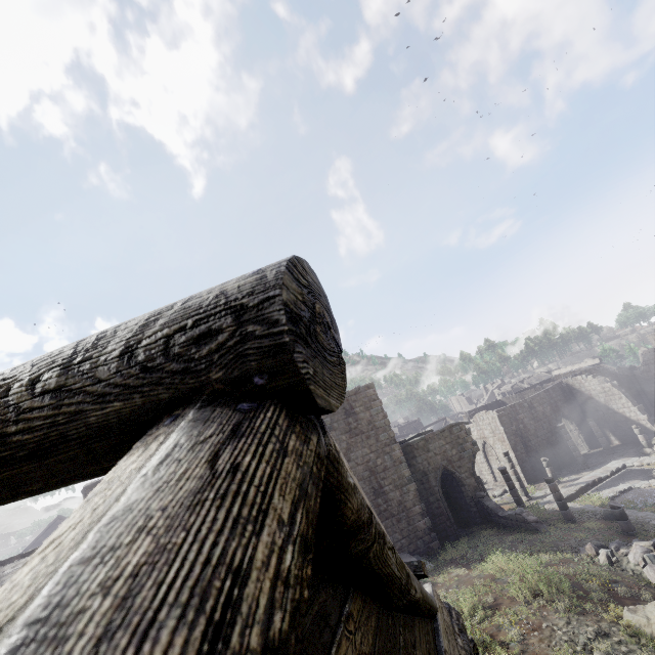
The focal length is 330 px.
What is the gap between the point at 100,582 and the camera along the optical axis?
0.37m

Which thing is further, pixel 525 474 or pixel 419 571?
pixel 525 474

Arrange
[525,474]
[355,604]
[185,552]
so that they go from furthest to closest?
[525,474], [355,604], [185,552]

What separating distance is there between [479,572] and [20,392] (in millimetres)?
19076

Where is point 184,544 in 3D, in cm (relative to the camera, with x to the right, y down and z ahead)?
(-18, 27, 41)

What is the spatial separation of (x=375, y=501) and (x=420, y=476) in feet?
13.0

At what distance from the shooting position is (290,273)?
2.66ft

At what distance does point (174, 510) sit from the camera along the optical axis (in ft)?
1.51

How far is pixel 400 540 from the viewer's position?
62.9ft

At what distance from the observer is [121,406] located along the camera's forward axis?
786mm

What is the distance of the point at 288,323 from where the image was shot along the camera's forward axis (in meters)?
0.71

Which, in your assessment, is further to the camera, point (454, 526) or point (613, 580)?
point (454, 526)

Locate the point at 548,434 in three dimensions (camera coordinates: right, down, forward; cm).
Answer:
(2184, 1059, 3244)

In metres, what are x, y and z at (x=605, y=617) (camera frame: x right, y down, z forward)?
(8.26, 8.62, 9.73)

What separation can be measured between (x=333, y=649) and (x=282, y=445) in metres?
0.88

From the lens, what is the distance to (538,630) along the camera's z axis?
31.9 feet

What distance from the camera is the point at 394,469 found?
2062 centimetres

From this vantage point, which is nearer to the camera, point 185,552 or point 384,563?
point 185,552

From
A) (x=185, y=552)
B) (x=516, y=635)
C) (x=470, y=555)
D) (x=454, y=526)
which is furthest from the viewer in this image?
(x=454, y=526)

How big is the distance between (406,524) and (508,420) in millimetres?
17633

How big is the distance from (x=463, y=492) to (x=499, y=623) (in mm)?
13336

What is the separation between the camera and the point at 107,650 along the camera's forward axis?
0.31m

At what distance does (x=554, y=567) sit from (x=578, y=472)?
2160 cm
